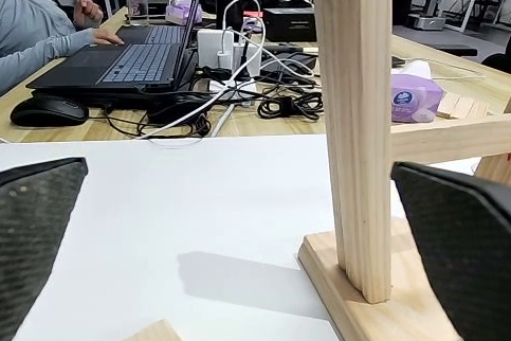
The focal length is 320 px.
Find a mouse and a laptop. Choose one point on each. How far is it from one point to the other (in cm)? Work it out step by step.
Mouse: at (42, 109), depth ≈ 50.7 cm
Laptop: at (133, 67), depth ≈ 69.5 cm
Offset across the image ≈ 14.7 cm
Depth offset = 69.5 - 50.7 = 18.8 cm
Distance = √(offset across the image² + depth offset²) = √(14.7² + 18.8²) = 23.9 cm
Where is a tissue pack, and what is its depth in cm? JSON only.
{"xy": [416, 95], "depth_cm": 52.8}
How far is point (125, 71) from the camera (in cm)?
65.7
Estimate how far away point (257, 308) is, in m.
0.25
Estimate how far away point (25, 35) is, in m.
0.94
